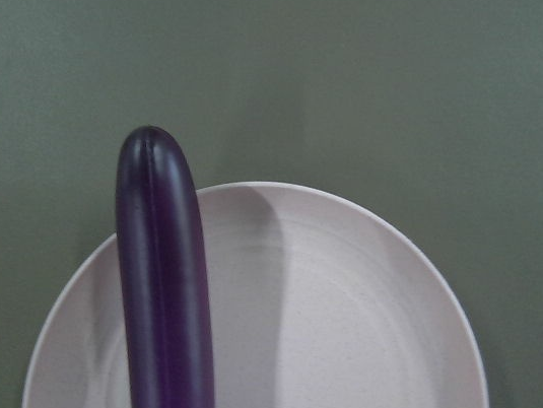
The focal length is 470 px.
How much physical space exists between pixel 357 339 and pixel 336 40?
181 mm

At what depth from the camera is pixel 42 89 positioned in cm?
30.5

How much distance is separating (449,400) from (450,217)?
0.098 metres

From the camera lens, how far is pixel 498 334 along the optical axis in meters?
0.256

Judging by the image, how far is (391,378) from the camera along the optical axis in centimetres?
24.8

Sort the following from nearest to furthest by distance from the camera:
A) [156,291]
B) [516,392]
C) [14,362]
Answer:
[156,291], [516,392], [14,362]

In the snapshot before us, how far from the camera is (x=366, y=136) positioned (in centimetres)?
28.3

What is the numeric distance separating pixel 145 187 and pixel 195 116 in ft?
0.319

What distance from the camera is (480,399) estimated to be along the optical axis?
8.81 inches

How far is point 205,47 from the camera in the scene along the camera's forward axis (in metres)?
0.301

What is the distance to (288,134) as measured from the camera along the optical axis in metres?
0.287

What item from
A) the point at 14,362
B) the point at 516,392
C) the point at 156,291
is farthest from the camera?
the point at 14,362

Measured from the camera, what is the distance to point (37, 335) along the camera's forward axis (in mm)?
276

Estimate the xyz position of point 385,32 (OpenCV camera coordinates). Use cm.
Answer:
(7.1, -10.7, 29.4)

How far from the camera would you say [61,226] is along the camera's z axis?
0.943 feet

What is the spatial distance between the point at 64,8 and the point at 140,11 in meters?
0.052

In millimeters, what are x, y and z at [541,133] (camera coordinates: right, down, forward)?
(158, -41, 274)

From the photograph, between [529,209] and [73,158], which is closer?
[529,209]

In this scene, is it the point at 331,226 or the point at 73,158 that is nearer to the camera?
the point at 331,226

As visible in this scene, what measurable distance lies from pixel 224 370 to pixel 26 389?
0.099 meters

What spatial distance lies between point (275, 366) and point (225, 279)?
5.5cm

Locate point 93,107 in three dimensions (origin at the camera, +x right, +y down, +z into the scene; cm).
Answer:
(-11.2, -6.1, 30.0)

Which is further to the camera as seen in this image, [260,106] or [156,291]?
[260,106]
